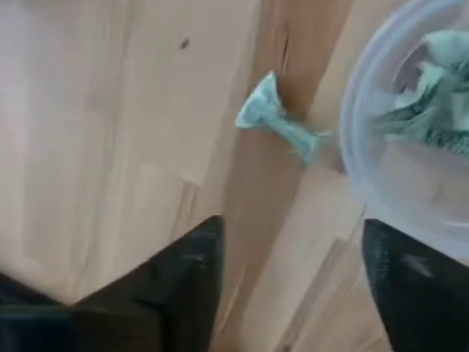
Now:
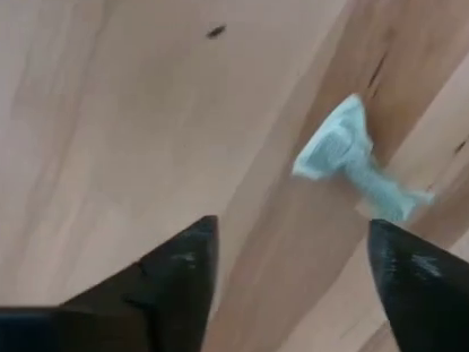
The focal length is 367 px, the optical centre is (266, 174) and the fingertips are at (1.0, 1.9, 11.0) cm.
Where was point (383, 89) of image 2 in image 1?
[292, 62]
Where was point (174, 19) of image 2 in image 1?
[161, 40]
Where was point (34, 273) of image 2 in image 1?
[111, 213]
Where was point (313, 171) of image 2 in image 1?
[245, 124]
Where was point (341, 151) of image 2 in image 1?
[261, 108]
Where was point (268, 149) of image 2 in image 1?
[227, 116]
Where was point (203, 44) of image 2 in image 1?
[179, 54]
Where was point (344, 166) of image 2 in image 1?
[263, 118]
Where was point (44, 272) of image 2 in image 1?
[117, 211]
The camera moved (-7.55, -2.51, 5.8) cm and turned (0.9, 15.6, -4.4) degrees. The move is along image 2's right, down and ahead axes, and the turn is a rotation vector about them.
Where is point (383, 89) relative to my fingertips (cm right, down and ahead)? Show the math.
Match in image 1: (292, 62)
Lens distortion: small
With the camera's turn undone = (292, 62) rotated by (-0.9, -15.6, 4.4) degrees = (200, 65)
Parallax in x = 200 - 383 = -183 px
Pixels from centre = 200 - 266 = -66 px
Depth = (focal length * move right - pixels from centre * move ahead) / parallax = (367 * (-7.55) - (-66) * 5.8) / (-183) = (-2770.85 - (-382.8)) / (-183) = -2388.05 / (-183) = 13.0 cm
Right of the camera = (x - centre x) * depth / focal length = (383 - 266) * 13.0 / 367 = 4.1 cm
Down from the camera = (y - centre y) * depth / focal length = (89 - 174) * 13.0 / 367 = -3.0 cm
Offset = (right, down, depth) - fingertips = (4.1, -3.0, 13.0) - (1.0, 1.9, 11.0) = (3.1, -4.9, 2.0) cm
If I closed now, would that point be between the fingertips? no
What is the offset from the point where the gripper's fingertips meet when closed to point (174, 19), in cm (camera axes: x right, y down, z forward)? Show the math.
Match in image 1: (161, 40)
Lens distortion: small
With the camera's turn undone = (161, 40) rotated by (-0.9, -15.6, 4.4) degrees = (54, 18)
Parallax in x = 54 - 174 = -120 px
Pixels from centre = 54 - 266 = -212 px
Depth = (focal length * move right - pixels from centre * move ahead) / parallax = (367 * (-7.55) - (-212) * 5.8) / (-120) = (-2770.85 - (-1229.6)) / (-120) = -1541.25 / (-120) = 12.8 cm
Right of the camera = (x - centre x) * depth / focal length = (174 - 266) * 12.8 / 367 = -3.2 cm
Down from the camera = (y - centre y) * depth / focal length = (19 - 174) * 12.8 / 367 = -5.4 cm
Offset = (right, down, depth) - fingertips = (-3.2, -5.4, 12.8) - (1.0, 1.9, 11.0) = (-4.2, -7.3, 1.8) cm
If I closed now, would that point be between the fingertips? no
